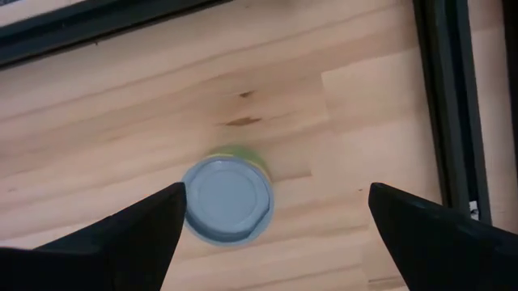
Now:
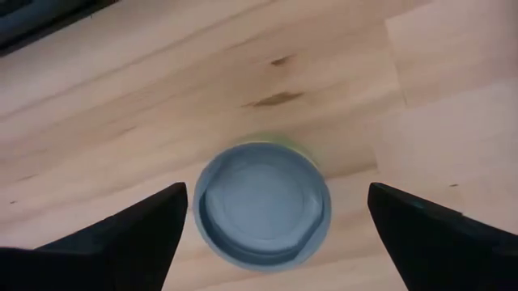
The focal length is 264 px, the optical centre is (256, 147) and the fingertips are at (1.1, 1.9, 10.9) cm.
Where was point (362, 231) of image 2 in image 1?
[297, 220]
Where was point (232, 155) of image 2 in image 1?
[205, 164]
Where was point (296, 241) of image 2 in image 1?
[249, 226]
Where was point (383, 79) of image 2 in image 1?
[318, 113]
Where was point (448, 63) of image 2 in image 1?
[363, 106]
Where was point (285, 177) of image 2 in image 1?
[244, 180]
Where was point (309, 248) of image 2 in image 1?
[256, 229]
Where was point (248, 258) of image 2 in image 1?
[214, 236]
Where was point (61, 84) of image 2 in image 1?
[64, 96]
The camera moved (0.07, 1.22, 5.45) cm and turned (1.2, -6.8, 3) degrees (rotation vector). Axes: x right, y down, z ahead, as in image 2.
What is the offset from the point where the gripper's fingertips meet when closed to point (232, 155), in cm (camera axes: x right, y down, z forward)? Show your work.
Match in image 1: (205, 164)
Lens distortion: small
Without the rotation = (205, 164) rotated by (-1.2, 6.8, -3) degrees = (238, 171)
Shift in y = 171 - 155 = 16 px
Pixels from centre = 171 - 147 = 24 px
Depth = (focal length * move down - pixels from centre * move ahead) / shift = (264 * 1.22 - 24 * 5.45) / 16 = (322.08 - 130.8) / 16 = 191.28 / 16 = 12.0 cm
Right of the camera = (x - centre x) * depth / focal length = (232 - 256) * 12.0 / 264 = -1.1 cm
Down from the camera = (y - centre y) * depth / focal length = (155 - 147) * 12.0 / 264 = 0.4 cm
From the fingertips = (right, down, depth) - fingertips = (-1.1, 0.4, 12.0) - (1.1, 1.9, 10.9) = (-2.2, -1.5, 1.1) cm
Is that point where the fingertips would close? maybe
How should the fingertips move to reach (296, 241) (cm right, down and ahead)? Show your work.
Match in image 1: (249, 226)
Lens distortion: small, but the shift is too small to rely on once the turn is undone
Depth: about 13.2 cm
Right of the camera = (x - centre x) * depth / focal length = (296 - 256) * 13.2 / 264 = 2.0 cm
Down from the camera = (y - centre y) * depth / focal length = (241 - 147) * 13.2 / 264 = 4.7 cm
From the fingertips = (right, down, depth) - fingertips = (2.0, 4.7, 13.2) - (1.1, 1.9, 10.9) = (0.9, 2.8, 2.3) cm
Is that point where the fingertips would close? no
